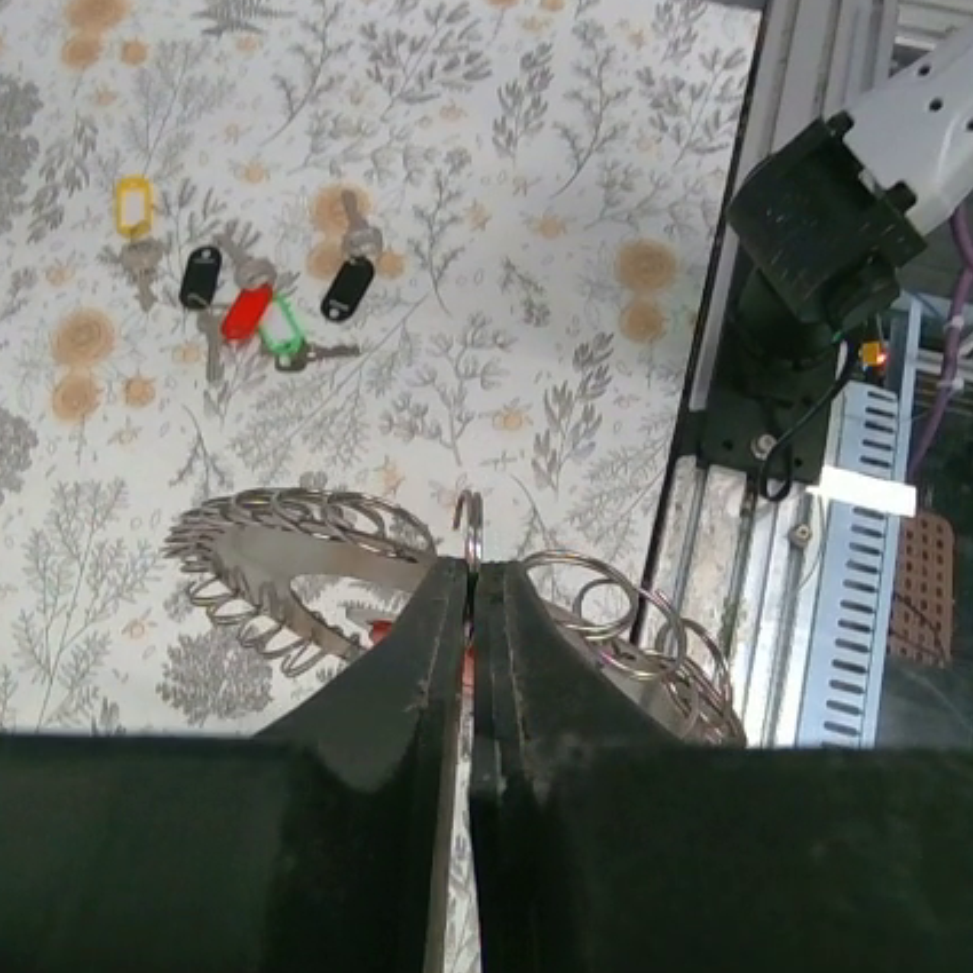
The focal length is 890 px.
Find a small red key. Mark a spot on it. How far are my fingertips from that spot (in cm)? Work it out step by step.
Where the fingertips would meet: pixel (466, 577), depth: about 14.9 cm
Small red key: pixel (241, 321), depth: about 54.7 cm
Forward = object depth - fingertip depth = 54.7 - 14.9 = 39.8 cm
Right of the fingertips: about -14.8 cm
Down from the fingertips: about -10.7 cm
Straight-line distance = sqrt(forward^2 + right^2 + down^2) = sqrt(39.8^2 + (-14.8)^2 + (-10.7)^2) = 43.8 cm
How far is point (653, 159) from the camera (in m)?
0.599
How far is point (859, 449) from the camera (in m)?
0.520
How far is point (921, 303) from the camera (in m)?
0.559
